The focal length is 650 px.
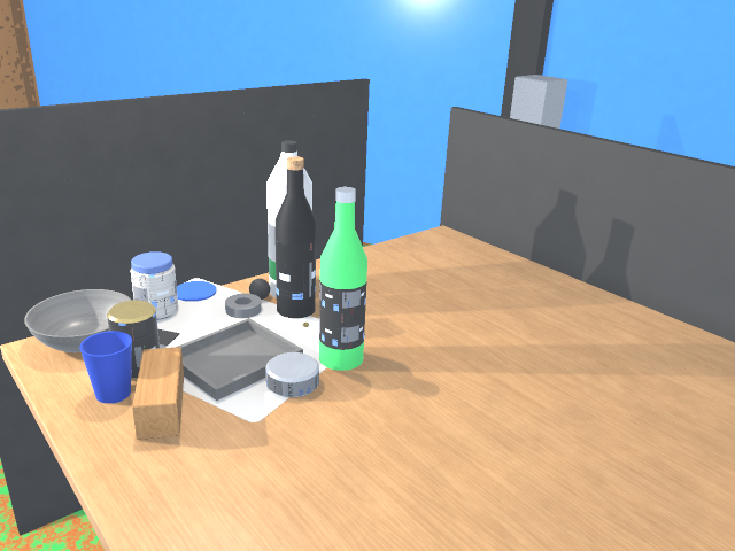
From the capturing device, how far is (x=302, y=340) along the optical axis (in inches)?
45.91

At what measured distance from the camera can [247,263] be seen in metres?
1.816

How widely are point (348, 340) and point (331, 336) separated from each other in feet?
0.094

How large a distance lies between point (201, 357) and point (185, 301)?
0.742 feet

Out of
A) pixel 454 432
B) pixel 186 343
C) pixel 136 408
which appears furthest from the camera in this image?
pixel 186 343

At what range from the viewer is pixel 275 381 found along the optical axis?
0.998m

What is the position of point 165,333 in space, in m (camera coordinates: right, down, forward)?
(-0.366, 0.105, 1.165)

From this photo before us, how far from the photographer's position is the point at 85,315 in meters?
1.177

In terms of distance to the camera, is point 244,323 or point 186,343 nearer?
point 186,343

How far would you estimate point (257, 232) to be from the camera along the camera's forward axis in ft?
5.913

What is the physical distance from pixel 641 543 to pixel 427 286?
71.1 centimetres

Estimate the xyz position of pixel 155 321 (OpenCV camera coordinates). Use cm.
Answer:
(-33.8, 7.4, 102.2)

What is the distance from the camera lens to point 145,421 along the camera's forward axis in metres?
0.887

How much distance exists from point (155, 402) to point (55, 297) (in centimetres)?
40.6

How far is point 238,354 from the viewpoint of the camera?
1108mm

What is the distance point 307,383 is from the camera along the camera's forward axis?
3.284ft

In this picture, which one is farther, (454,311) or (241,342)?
(454,311)
